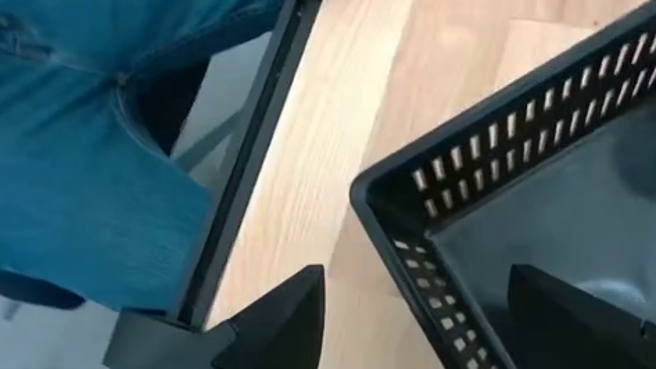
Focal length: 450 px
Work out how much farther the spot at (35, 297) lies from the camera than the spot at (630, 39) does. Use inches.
About 14.4 inches.
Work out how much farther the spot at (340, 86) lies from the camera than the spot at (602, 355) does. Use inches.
About 5.5 inches.
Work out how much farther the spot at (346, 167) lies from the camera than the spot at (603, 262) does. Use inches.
About 1.6 inches.
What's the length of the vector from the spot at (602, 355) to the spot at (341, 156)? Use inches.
About 5.5 inches.
